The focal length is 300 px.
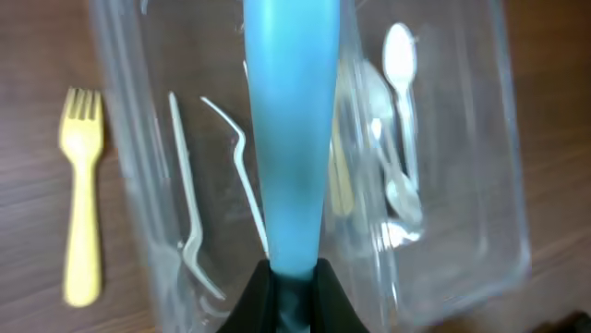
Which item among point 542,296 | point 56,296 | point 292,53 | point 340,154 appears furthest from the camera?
point 542,296

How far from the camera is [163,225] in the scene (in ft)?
0.812

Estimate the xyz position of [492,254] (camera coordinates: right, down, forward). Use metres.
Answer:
(0.244, 0.108, 0.368)

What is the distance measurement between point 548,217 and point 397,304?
0.258m

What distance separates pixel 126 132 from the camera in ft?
0.784

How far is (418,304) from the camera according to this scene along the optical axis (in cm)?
33.1

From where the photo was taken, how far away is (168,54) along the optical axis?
0.249 meters

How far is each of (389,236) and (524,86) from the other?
0.278 m

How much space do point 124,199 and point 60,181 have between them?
4.5cm

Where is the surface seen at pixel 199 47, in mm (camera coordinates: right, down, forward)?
(-82, -103, 257)

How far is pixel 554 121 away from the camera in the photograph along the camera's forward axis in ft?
1.334

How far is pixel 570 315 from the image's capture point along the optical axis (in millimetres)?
416

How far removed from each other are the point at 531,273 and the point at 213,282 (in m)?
0.406

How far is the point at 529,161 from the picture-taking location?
1.280 ft

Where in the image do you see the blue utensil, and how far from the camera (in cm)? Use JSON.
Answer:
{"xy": [291, 139], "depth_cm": 6.7}

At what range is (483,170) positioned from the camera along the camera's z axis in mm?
363

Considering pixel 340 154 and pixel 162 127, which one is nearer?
pixel 162 127

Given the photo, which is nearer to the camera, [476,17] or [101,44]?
[101,44]
